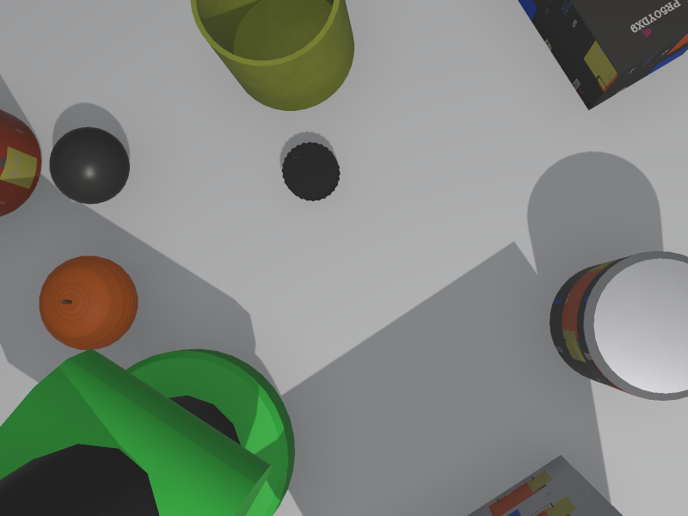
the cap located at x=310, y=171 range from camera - 50.4 cm
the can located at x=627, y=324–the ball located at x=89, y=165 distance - 32.4 cm
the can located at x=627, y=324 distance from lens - 38.7 cm
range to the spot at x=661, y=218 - 49.6 cm
